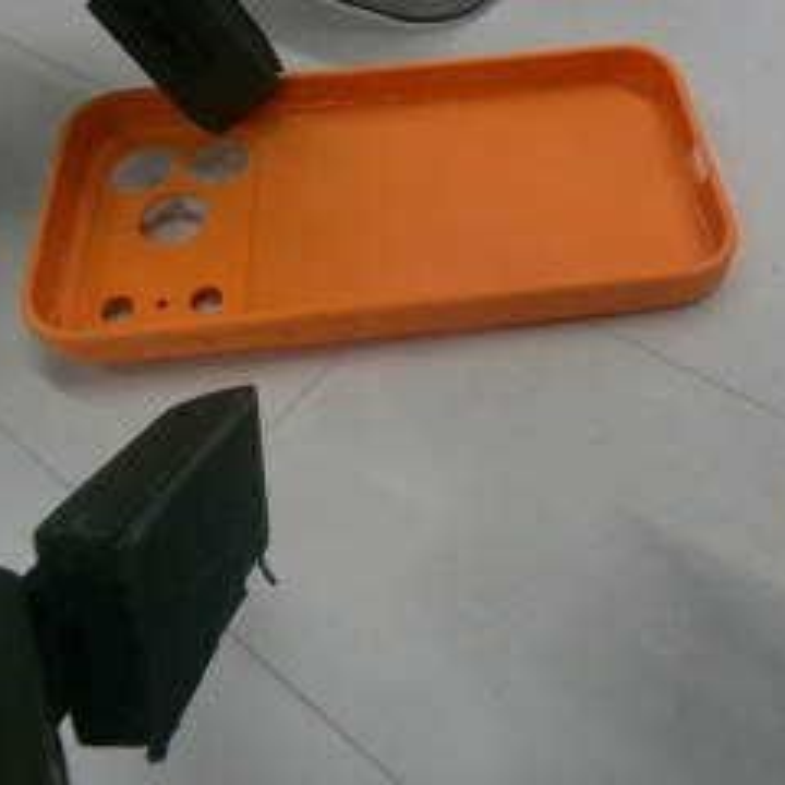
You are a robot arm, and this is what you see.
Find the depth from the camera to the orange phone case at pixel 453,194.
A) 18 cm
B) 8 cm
A)
